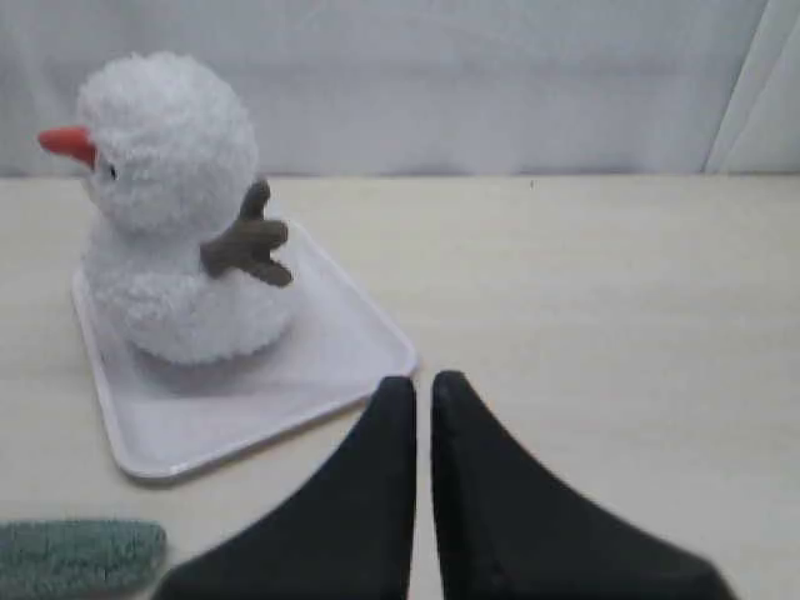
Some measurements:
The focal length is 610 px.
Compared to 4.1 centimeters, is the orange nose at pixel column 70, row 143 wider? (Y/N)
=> N
